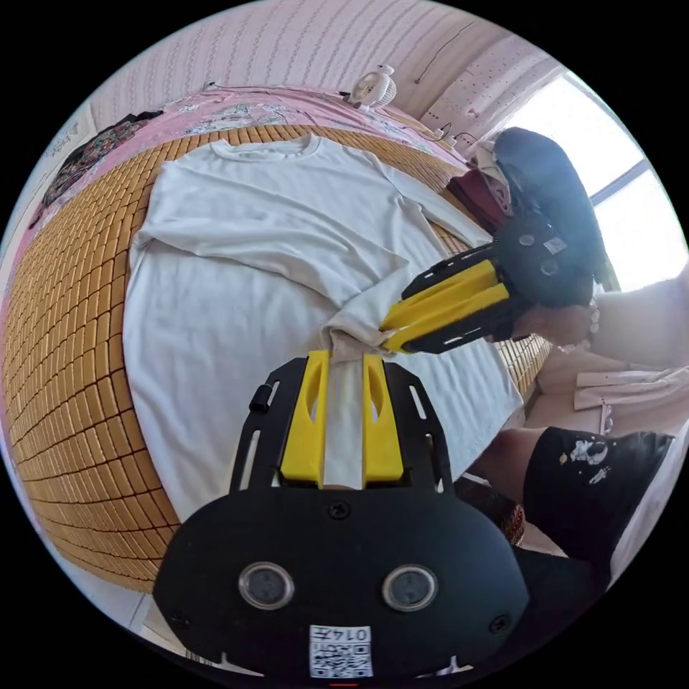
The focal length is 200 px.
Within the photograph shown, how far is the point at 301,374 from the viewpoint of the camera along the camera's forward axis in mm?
100

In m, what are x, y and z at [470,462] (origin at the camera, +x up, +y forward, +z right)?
(-0.175, 0.251, 0.192)

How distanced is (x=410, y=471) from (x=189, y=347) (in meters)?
0.21

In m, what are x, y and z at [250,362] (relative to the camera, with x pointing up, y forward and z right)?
(-0.013, 0.188, -0.096)

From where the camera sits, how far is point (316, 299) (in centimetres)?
22.7

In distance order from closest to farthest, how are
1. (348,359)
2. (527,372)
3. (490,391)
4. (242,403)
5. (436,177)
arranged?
(242,403), (348,359), (490,391), (527,372), (436,177)

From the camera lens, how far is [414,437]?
72 mm

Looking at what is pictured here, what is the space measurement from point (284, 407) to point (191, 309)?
0.18 m

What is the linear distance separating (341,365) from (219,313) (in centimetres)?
14.4

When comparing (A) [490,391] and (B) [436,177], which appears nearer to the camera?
(A) [490,391]

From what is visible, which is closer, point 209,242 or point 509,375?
point 209,242

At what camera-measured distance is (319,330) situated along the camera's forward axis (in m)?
0.22

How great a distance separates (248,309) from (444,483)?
0.716 feet

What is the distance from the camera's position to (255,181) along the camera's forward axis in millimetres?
249

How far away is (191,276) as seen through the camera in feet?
0.60

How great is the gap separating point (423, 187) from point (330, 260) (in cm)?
42.0

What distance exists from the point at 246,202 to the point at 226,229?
6.9 centimetres

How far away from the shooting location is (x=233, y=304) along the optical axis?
0.637ft

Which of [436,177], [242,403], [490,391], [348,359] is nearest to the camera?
[242,403]

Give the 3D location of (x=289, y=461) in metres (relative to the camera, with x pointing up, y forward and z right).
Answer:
(-0.039, 0.063, -0.020)

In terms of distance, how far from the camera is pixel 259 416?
0.08 meters

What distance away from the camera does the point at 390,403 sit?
0.09 m
